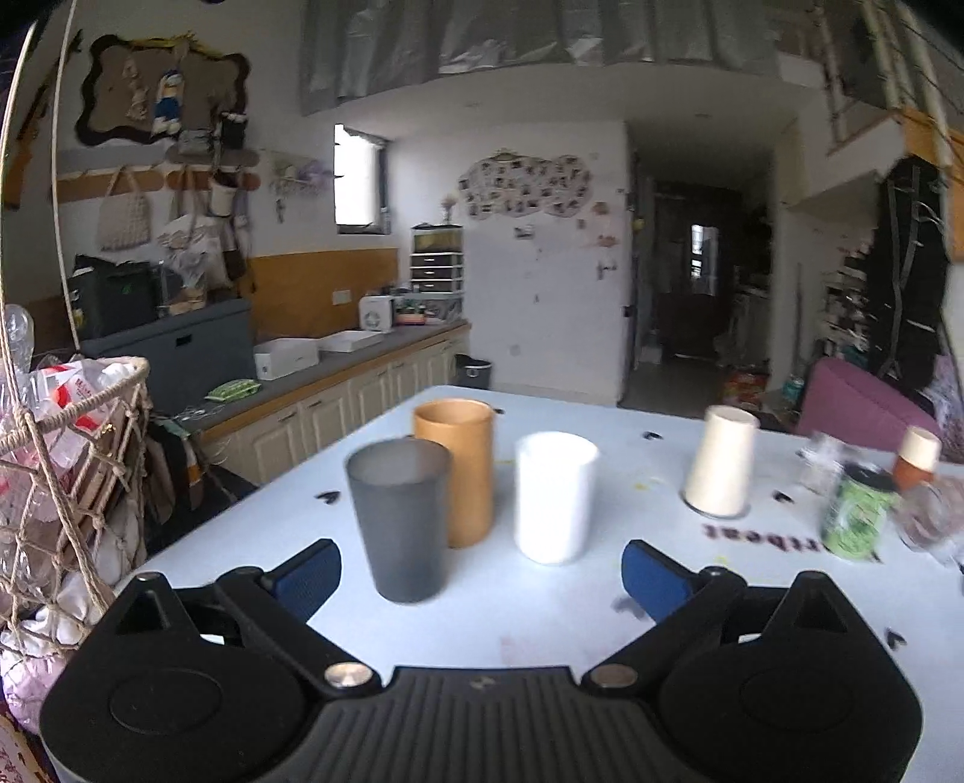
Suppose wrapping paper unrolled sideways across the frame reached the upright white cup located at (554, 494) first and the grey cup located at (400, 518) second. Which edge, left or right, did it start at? Right.
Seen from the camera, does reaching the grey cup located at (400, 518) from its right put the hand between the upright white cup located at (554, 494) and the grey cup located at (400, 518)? Yes.
